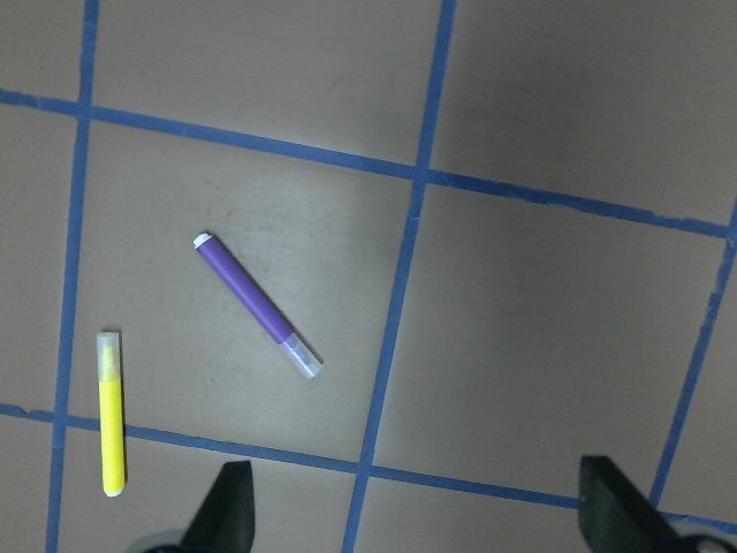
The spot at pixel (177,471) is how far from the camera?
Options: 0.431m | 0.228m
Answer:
0.431m
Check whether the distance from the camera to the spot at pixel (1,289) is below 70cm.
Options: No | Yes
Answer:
Yes
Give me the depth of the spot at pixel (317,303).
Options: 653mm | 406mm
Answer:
406mm
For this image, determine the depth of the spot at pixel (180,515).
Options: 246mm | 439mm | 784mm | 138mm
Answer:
439mm
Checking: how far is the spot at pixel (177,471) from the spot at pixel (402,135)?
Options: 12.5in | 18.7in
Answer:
12.5in
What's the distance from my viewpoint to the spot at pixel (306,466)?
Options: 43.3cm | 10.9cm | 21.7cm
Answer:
43.3cm
